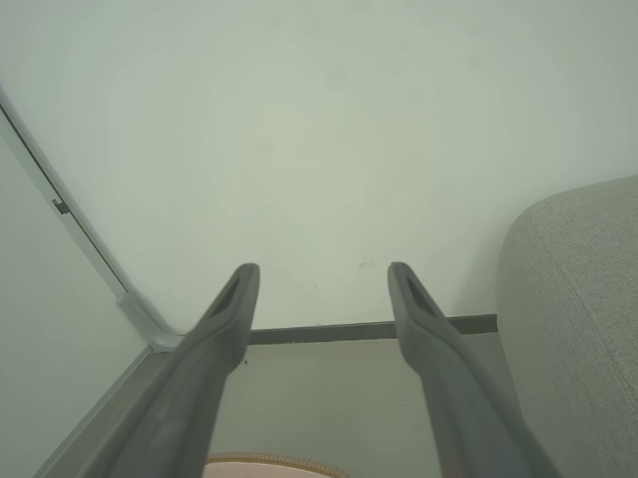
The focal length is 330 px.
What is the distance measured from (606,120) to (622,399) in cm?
39.5

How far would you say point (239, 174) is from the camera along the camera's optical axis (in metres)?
0.62

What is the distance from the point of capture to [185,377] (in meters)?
0.07

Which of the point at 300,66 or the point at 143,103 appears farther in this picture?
the point at 143,103

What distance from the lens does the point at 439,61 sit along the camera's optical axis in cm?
44.6

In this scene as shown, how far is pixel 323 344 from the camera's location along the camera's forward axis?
78.0 cm

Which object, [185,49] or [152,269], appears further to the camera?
[152,269]

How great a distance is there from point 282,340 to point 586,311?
677 mm

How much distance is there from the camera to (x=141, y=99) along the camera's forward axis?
592mm

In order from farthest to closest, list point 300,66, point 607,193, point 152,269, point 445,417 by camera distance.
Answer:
point 152,269 → point 300,66 → point 607,193 → point 445,417

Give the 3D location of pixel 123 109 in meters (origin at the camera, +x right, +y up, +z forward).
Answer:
(-0.351, 0.232, 0.611)

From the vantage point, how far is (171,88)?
1.861ft

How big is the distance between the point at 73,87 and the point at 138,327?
0.56m

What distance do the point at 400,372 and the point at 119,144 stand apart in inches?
28.06

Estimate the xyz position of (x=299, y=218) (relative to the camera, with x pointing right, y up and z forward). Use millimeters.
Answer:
(-38, 39, 632)

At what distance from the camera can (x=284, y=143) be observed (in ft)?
1.85

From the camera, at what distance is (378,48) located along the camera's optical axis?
45.9 cm

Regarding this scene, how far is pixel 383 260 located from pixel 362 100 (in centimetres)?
28.8

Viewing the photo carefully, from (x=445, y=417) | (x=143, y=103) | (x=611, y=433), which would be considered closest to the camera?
(x=445, y=417)

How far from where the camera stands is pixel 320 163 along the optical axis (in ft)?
1.85

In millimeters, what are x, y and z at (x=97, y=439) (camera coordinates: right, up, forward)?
(-485, -436, 681)

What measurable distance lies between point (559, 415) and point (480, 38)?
0.45 m

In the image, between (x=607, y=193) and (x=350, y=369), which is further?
(x=350, y=369)
